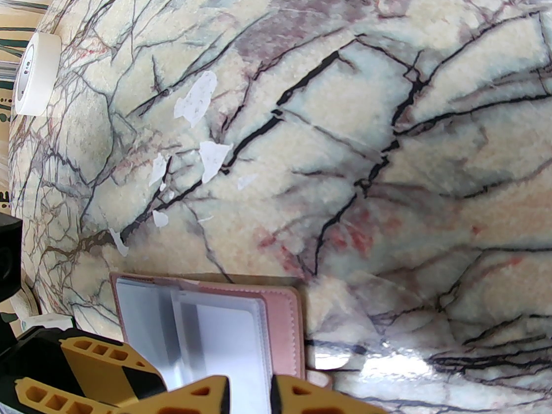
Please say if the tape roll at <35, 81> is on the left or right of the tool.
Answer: left
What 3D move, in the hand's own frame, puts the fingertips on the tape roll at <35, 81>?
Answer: left 10.6 in; up 2.6 in; forward 11.4 in
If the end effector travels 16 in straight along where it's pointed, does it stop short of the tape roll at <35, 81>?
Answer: nope
